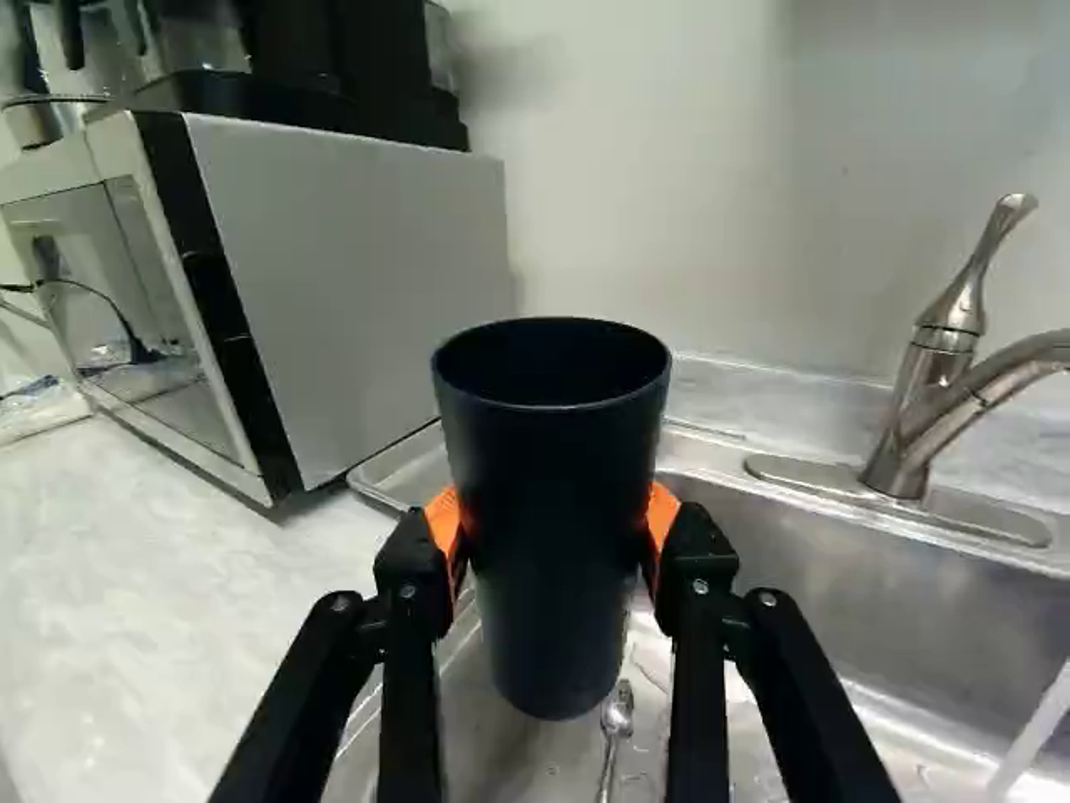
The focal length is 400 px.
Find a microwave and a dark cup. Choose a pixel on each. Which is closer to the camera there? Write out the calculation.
Microwave: pixel (251, 283), depth ≈ 29.1 cm
Dark cup: pixel (559, 427), depth ≈ 9.9 cm
Comparison: 9.9 < 29.1
Closer: dark cup
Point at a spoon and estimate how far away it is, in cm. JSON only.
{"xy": [619, 706], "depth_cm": 41.4}
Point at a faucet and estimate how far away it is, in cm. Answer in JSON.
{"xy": [942, 393], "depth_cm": 31.4}
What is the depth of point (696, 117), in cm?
43.5
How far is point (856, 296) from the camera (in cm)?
43.1
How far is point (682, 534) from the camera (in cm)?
13.6
